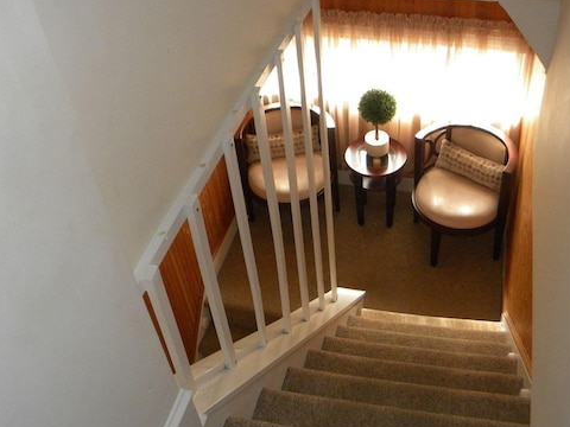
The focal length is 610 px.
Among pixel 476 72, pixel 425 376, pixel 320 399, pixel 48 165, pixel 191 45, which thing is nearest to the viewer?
pixel 48 165

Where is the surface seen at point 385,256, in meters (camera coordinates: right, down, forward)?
(0.76, 0.33, 4.60)

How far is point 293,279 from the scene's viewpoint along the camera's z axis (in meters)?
4.50

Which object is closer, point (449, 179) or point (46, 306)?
point (46, 306)

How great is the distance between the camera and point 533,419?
76.7 inches

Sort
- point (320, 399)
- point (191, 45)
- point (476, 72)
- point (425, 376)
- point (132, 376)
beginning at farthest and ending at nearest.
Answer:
point (476, 72), point (425, 376), point (320, 399), point (191, 45), point (132, 376)

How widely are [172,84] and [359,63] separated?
10.3ft

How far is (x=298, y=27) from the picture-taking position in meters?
2.40

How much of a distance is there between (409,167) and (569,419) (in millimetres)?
3656

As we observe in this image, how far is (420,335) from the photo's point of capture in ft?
11.4

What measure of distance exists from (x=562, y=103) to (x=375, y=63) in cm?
239

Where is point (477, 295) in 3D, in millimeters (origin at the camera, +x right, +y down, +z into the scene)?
(1358, 581, 4233)

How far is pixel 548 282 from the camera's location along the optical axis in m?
2.05

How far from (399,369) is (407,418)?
628 mm

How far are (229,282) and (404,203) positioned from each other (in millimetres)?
1600

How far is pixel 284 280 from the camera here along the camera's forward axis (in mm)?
2529

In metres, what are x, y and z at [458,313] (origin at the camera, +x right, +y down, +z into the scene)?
(1.20, 0.69, 4.16)

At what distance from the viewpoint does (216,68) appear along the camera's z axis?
5.99 ft

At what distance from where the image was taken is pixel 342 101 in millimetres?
4736

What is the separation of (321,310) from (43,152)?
228 centimetres

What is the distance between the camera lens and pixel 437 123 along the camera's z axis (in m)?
4.45

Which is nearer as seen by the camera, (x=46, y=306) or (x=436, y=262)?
(x=46, y=306)
